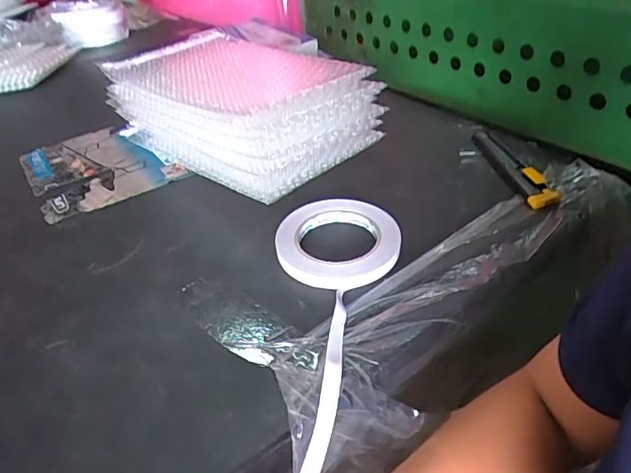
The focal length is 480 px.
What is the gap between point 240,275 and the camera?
17.39 inches

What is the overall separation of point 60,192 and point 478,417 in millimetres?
510

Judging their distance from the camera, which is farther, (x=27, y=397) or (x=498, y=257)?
(x=498, y=257)

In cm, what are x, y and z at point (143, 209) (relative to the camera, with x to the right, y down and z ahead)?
(-18.6, -2.9, 51.9)

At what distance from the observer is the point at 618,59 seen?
0.641 meters

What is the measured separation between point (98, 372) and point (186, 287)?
10.1cm

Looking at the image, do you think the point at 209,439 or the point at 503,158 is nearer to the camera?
the point at 209,439

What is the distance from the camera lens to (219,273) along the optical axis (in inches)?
17.40

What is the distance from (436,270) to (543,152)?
27.5 centimetres

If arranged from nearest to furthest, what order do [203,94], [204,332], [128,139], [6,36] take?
[204,332], [203,94], [128,139], [6,36]

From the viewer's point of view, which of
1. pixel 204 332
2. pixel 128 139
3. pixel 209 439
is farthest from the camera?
pixel 128 139

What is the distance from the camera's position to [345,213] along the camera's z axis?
1.594ft

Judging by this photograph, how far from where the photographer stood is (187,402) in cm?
33.8

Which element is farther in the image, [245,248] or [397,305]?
[245,248]

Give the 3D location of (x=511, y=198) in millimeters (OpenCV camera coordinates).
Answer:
(204, -40, 502)

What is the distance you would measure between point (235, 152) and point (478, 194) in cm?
26.1

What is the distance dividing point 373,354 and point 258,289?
0.405 feet

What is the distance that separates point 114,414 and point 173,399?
0.128 ft

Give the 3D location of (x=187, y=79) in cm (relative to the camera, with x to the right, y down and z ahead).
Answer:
(-15.2, -18.7, 57.0)

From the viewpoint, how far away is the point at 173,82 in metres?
0.568

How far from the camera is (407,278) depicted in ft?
1.373

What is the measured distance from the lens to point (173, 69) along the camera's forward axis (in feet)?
1.986

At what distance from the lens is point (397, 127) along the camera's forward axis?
2.037 ft
